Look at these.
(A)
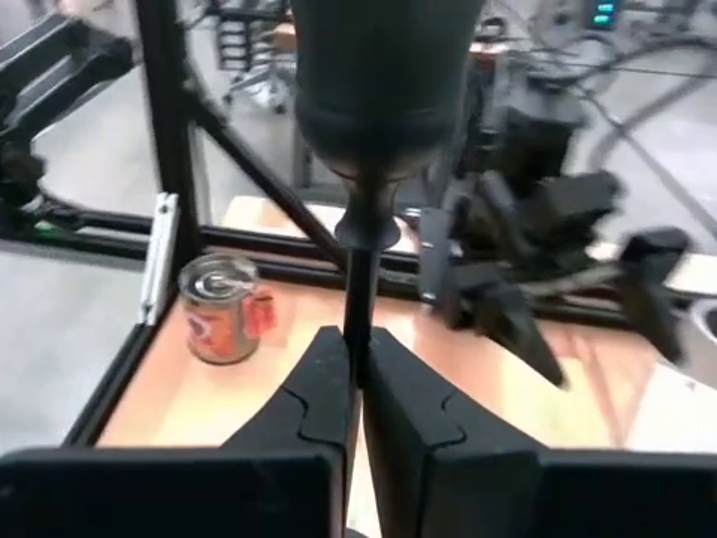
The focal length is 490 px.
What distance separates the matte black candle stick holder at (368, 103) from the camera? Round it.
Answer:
8 cm
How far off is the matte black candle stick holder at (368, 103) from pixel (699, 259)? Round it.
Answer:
82 cm
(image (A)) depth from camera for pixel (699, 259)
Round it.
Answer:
73 cm
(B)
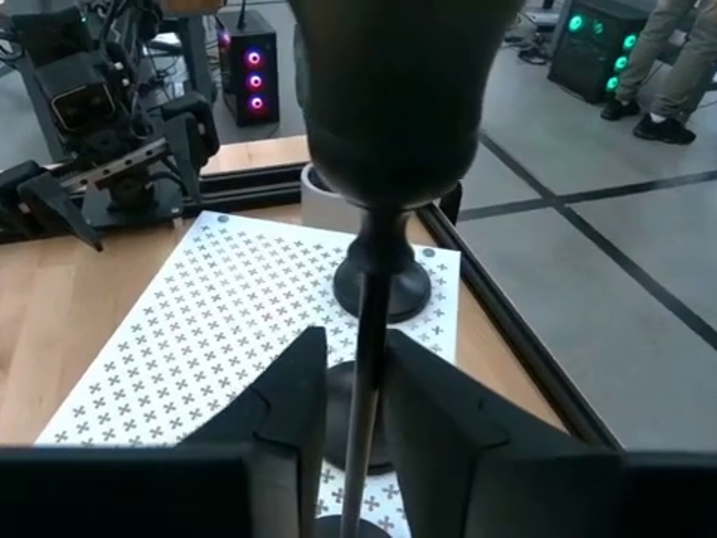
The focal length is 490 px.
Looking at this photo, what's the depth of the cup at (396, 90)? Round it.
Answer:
7 cm
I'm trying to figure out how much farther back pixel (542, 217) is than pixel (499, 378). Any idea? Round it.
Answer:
170 cm
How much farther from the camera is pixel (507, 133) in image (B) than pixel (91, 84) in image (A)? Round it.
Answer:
208 cm
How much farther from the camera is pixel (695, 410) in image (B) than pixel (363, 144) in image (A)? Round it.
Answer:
141 cm
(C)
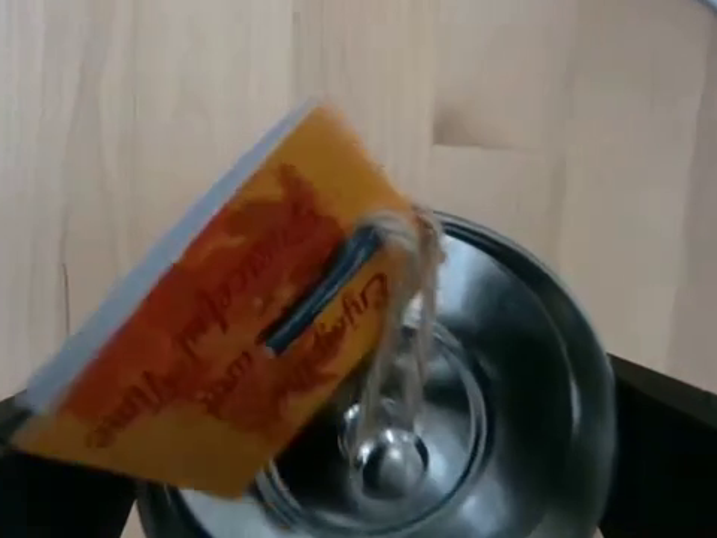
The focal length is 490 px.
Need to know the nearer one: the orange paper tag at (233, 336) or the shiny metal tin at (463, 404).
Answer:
the orange paper tag
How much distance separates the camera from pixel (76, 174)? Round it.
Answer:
14 cm
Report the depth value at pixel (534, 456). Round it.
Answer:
8 cm
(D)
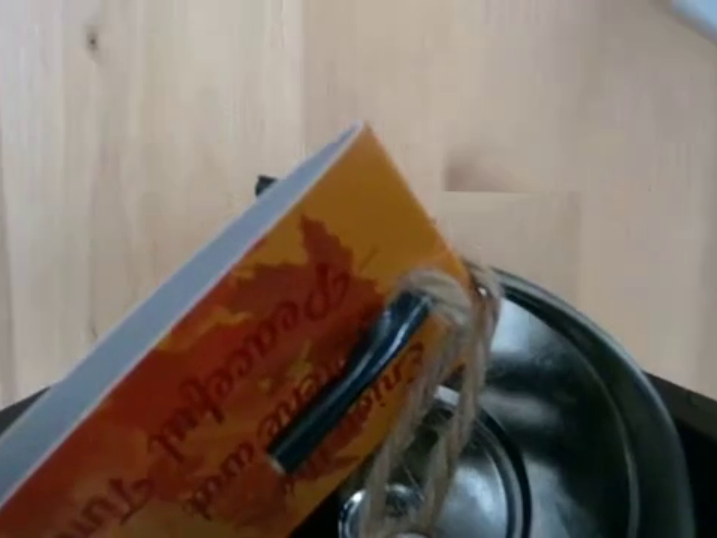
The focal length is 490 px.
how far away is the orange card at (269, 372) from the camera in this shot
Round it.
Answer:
6 cm
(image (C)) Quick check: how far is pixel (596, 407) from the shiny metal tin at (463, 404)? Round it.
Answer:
2 cm
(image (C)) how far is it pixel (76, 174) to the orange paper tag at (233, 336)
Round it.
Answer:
12 cm
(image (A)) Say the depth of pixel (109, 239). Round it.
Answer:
61 cm
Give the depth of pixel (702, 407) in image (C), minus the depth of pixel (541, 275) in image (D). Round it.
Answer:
-10 cm
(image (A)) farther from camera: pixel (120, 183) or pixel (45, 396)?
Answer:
pixel (120, 183)
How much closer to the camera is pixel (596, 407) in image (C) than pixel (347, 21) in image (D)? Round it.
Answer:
7 cm
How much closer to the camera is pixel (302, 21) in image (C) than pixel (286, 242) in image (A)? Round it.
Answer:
49 cm
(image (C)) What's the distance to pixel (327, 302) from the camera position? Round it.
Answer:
6 cm
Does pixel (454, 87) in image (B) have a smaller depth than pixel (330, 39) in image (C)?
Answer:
yes
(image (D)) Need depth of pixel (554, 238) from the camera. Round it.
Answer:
17 cm
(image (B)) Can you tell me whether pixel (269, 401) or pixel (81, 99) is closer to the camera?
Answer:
pixel (269, 401)
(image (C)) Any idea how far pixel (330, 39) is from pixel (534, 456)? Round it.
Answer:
13 cm
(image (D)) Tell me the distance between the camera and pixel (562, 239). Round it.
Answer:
17 cm
